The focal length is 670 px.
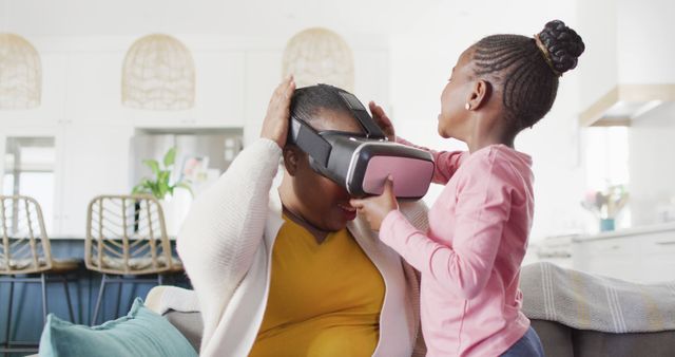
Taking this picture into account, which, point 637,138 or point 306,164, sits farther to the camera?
point 637,138

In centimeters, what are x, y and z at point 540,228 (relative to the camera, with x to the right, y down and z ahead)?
(176, 44, 581)

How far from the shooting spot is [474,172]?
885 millimetres

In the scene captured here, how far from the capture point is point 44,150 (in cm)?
551

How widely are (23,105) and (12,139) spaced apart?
68 centimetres

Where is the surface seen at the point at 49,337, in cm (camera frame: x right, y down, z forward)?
(-35, 19, 82)

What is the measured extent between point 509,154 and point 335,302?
358mm

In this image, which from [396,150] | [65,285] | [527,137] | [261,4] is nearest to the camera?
[396,150]

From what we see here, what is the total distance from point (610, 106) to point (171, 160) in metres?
2.75

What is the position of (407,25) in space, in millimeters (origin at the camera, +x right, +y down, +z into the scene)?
(552, -1199, 5262)

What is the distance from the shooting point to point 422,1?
4.73 m

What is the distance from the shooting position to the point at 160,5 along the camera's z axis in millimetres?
4777

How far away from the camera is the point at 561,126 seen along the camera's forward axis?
5.81m

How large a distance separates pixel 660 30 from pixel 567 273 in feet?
8.26

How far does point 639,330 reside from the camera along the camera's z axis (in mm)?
1279

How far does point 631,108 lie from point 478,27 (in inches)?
69.8

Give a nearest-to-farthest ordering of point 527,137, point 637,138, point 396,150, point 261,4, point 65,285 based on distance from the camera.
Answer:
point 396,150
point 65,285
point 637,138
point 261,4
point 527,137

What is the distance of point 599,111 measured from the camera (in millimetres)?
3756

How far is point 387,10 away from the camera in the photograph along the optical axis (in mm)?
4926

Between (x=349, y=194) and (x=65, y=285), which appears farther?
(x=65, y=285)

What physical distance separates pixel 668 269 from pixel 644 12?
143cm

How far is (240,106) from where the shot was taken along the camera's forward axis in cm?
542
